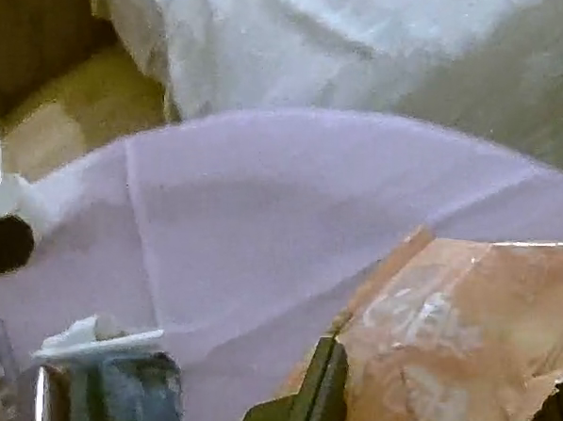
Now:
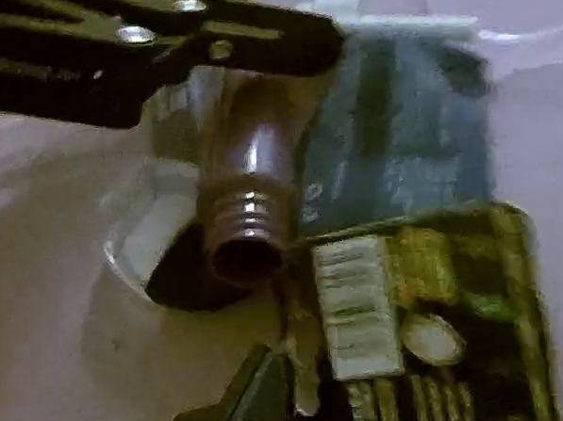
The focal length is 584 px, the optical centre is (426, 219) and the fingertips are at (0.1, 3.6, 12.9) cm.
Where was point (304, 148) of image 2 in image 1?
out of view
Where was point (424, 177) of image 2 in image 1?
out of view
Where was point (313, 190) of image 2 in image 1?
out of view
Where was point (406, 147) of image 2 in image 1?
out of view
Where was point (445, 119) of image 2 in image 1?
[140, 417]
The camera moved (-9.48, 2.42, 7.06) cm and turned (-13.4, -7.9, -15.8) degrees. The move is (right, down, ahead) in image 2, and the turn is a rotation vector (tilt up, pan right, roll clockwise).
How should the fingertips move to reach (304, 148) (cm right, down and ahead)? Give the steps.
In image 1: out of view, so can't triangulate
Estimated depth ≈ 15.0 cm
Right of the camera = (x - centre x) × depth / focal length = (304 - 426) × 15.0 / 584 = -3.1 cm
Down from the camera = (y - centre y) × depth / focal length = (148 - 219) × 15.0 / 584 = -1.8 cm
From the fingertips = (right, down, depth) - fingertips = (-3.1, -1.8, 15.0) - (0.1, 3.6, 12.9) = (-3.2, -5.4, 2.1) cm
Would closing now pinch that exact spot? no
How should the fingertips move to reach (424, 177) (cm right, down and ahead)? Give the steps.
In image 1: out of view, so can't triangulate
Estimated depth ≈ 14.6 cm
Right of the camera = (x - centre x) × depth / focal length = (424 - 426) × 14.6 / 584 = 0.0 cm
Down from the camera = (y - centre y) × depth / focal length = (177 - 219) × 14.6 / 584 = -1.0 cm
From the fingertips = (right, down, depth) - fingertips = (0.0, -1.0, 14.6) - (0.1, 3.6, 12.9) = (-0.1, -4.6, 1.7) cm
Would closing now pinch that exact spot? no
